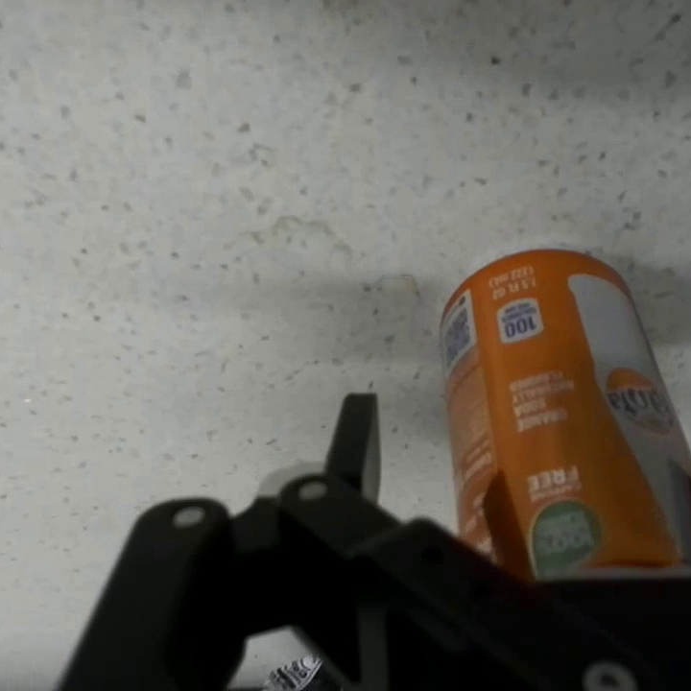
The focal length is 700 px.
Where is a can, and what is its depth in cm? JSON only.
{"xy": [583, 500], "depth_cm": 13.6}
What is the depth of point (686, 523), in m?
0.138
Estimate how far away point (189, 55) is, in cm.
15.0
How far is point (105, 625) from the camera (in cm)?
8.5
